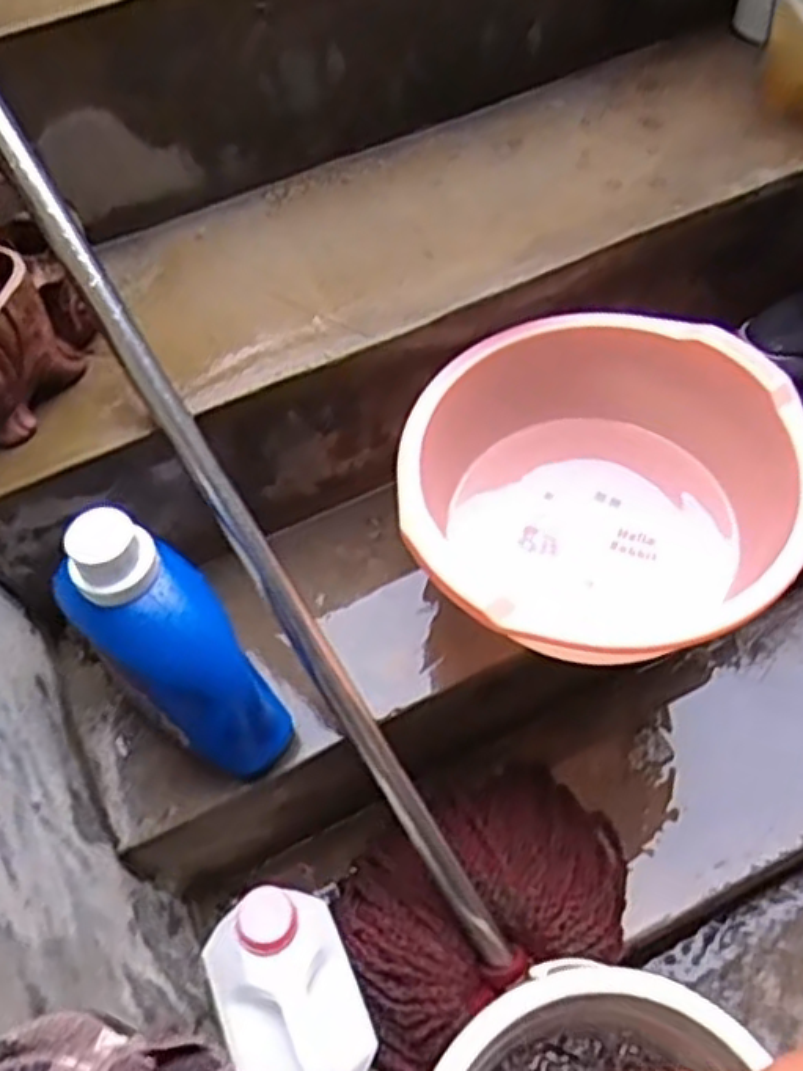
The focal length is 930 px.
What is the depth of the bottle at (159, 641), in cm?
73.3
